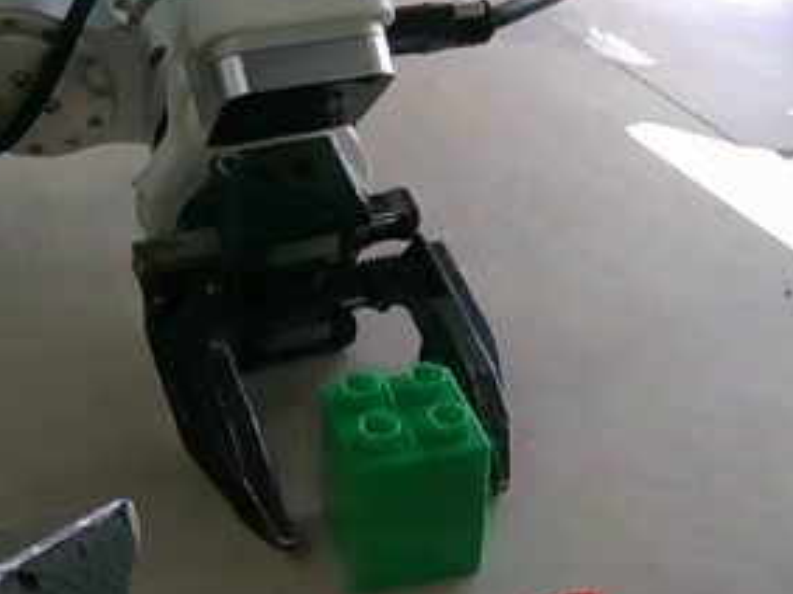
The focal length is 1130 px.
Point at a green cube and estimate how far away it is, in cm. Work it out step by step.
Position in the image: (404, 446)
Edges: (406, 371), (406, 584)
Apparent span = 584 − 371 = 213 px
Real span ≈ 4.7 cm
Distance from the camera = focal length × real span ÷ apparent span = 1130 × 4.7 ÷ 213 = 24.9 cm
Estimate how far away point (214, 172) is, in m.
0.27
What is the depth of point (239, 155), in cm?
27.1
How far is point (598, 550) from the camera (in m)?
0.27
